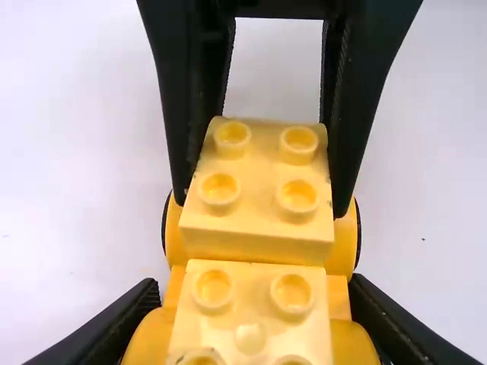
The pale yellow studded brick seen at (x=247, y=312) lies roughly 0.033 metres from the fingertips.
